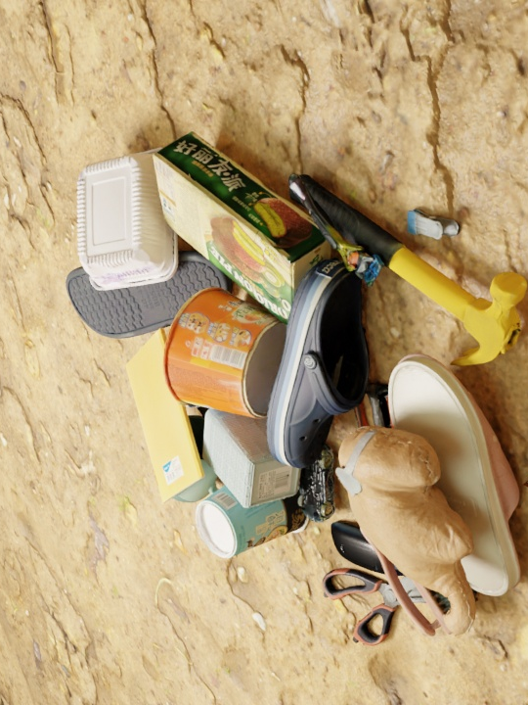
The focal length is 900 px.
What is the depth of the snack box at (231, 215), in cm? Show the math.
Endpoints: (154, 153), (303, 277)
True span ≈ 22.0 cm
Span in the image = sqrt((303 - 154)^2 + (277 - 153)^2) = 194 px
Distance = focal length * true span / span in the image = 900 * 22.0 / 194 = 102.1 cm
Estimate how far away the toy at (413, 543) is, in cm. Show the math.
Endpoints: (367, 426), (458, 635)
True span ≈ 22.9 cm
Span in the image = sqrt((458 - 367)^2 + (635 - 426)^2) = 228 px
Distance = focal length * true span / span in the image = 900 * 22.9 / 228 = 90.4 cm
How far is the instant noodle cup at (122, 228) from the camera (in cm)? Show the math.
Endpoints: (127, 155), (127, 287)
True span ≈ 16.8 cm
Span in the image = 287 - 155 = 132 px
Distance = focal length * true span / span in the image = 900 * 16.8 / 132 = 114.5 cm
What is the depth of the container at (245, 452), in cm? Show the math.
Endpoints: (211, 408), (275, 500)
True span ≈ 14.0 cm
Span in the image = sqrt((275 - 211)^2 + (500 - 408)^2) = 112 px
Distance = focal length * true span / span in the image = 900 * 14.0 / 112 = 112.5 cm
